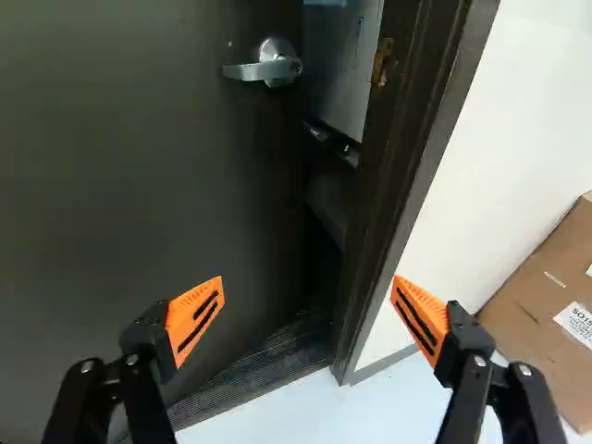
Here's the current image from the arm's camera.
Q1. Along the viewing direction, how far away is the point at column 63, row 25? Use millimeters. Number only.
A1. 252

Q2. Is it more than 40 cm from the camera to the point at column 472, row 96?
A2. No.

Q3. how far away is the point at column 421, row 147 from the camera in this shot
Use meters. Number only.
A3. 0.279

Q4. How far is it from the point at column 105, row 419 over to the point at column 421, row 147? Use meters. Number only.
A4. 0.356

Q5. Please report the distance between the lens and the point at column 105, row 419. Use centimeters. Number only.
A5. 9.8

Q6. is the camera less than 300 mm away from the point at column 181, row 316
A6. Yes.

